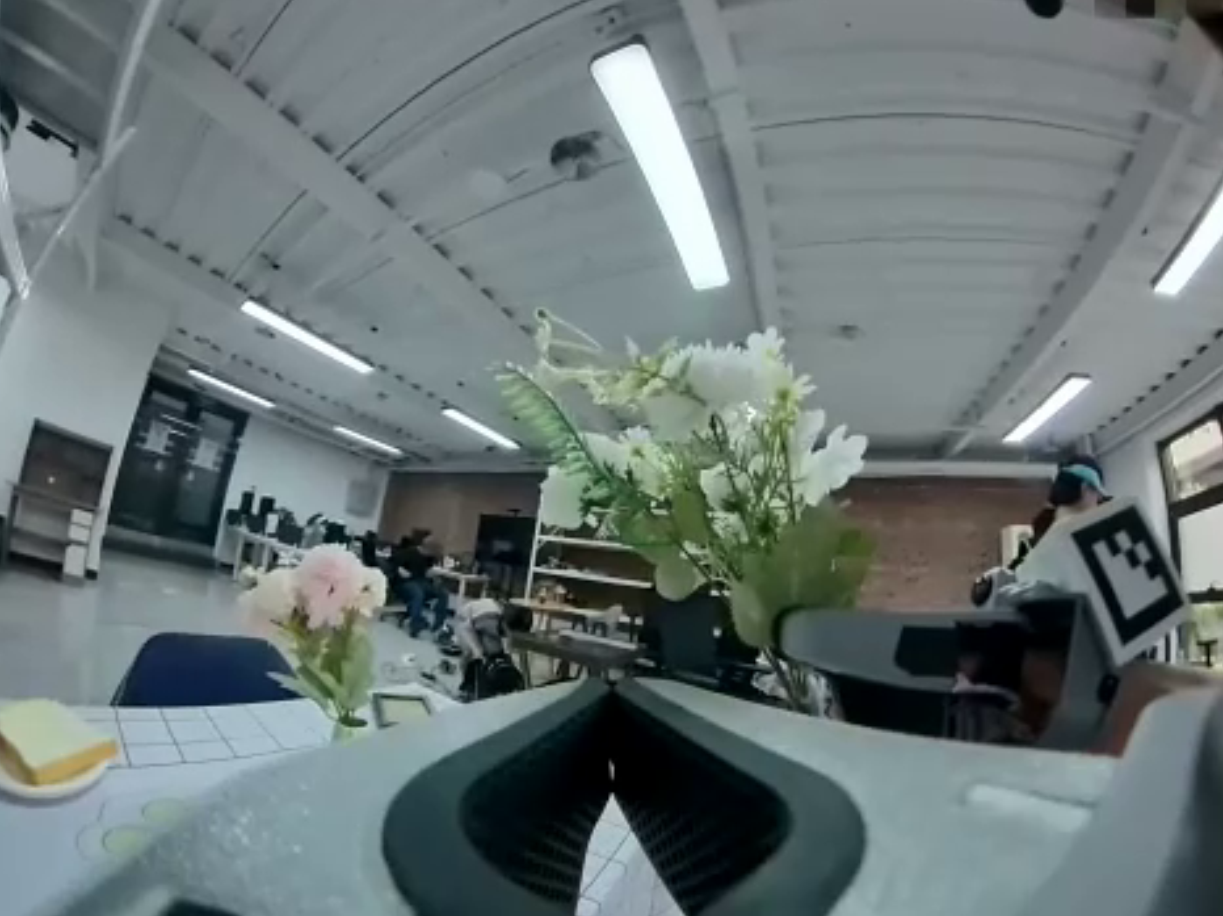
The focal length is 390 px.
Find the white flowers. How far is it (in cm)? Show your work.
Position in the image: (712, 458)
Endpoints: (639, 554), (770, 330)
Span in pixels = sqrt((770 - 639)^2 + (554 - 330)^2) = 259 px
Actual span ≈ 16.9 cm
Depth = focal length * actual span / span in pixels = 390 * 16.9 / 259 = 25.4 cm
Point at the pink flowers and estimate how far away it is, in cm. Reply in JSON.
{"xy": [316, 604], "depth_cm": 31.6}
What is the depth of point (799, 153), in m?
1.39
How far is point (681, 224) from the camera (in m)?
1.56
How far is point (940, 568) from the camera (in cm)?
366.0
